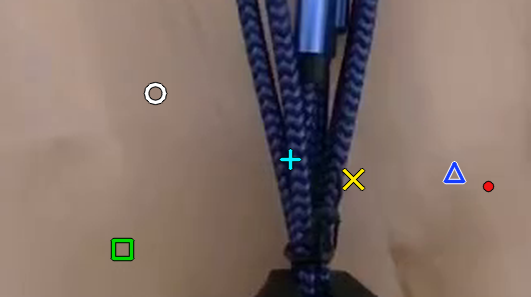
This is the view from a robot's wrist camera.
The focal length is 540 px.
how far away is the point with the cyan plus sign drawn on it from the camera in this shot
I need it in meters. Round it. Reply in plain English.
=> About 0.09 meters.
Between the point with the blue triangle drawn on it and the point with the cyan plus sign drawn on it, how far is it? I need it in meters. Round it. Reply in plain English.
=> Close to 0.04 meters.
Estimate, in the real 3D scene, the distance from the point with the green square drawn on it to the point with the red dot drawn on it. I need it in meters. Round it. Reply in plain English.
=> Looks like 0.08 meters.
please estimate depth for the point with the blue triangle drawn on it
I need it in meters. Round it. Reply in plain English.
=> Roughly 0.11 meters from the viewpoint.
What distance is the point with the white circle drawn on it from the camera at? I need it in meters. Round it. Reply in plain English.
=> Around 0.11 meters.
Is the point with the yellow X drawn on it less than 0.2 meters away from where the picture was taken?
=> yes
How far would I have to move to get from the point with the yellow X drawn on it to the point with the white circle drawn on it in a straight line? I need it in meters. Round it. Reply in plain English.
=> Somewhere around 0.04 meters.
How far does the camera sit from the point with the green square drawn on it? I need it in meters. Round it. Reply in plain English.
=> That's 0.11 meters.
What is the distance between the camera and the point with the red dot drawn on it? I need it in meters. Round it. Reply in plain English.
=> That's 0.11 meters.
